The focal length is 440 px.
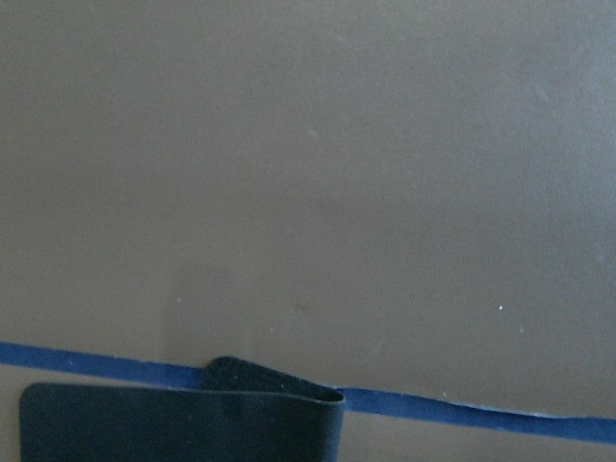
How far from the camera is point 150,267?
0.631ft

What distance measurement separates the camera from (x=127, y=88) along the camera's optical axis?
192mm

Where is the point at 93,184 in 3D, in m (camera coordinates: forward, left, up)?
(0.194, 0.094, 0.020)

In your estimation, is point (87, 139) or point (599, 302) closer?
point (599, 302)

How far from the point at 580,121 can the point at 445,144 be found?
0.172 feet

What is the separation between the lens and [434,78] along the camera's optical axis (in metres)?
0.179

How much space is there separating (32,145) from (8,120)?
16mm

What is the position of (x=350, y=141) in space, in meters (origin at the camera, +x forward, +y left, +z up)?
(0.182, -0.017, 0.036)

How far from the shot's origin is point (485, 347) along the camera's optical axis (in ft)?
0.586

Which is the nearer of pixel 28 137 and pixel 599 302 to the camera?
pixel 599 302

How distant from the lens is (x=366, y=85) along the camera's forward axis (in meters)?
0.181

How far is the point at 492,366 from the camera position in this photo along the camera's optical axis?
0.178 metres

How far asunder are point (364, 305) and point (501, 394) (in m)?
0.065

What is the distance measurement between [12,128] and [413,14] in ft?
0.591

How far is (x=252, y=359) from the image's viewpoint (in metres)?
0.188

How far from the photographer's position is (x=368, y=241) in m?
0.183

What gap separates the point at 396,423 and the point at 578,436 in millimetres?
72

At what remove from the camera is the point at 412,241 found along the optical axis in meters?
0.181

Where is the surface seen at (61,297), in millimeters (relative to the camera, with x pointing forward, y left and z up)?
(197, 110, -30)

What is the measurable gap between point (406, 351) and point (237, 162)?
0.345ft
